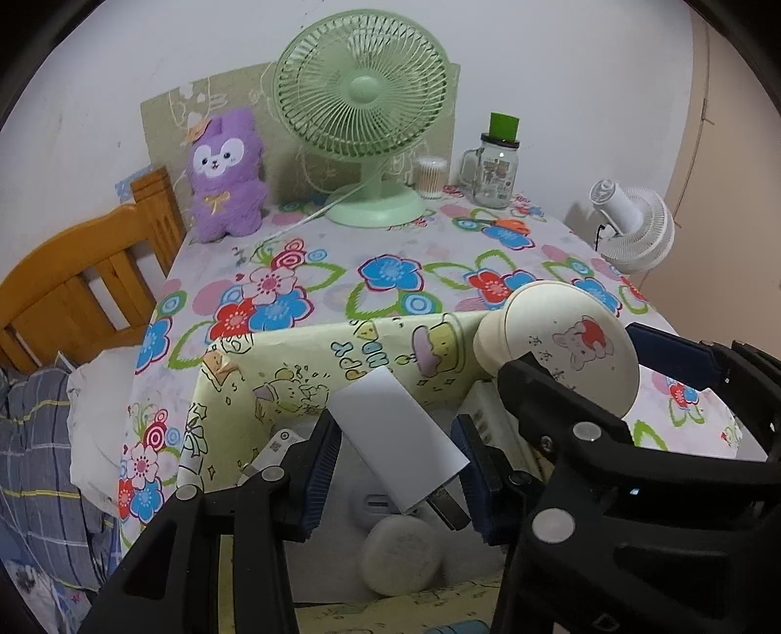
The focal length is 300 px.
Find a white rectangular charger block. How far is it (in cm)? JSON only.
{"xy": [398, 442], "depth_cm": 9.0}
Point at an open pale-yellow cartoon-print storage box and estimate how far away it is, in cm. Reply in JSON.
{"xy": [313, 361], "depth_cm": 16.1}
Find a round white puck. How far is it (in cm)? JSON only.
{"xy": [403, 561], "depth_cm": 13.4}
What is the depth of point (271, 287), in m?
0.333
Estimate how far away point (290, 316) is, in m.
0.300
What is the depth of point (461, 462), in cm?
8.5
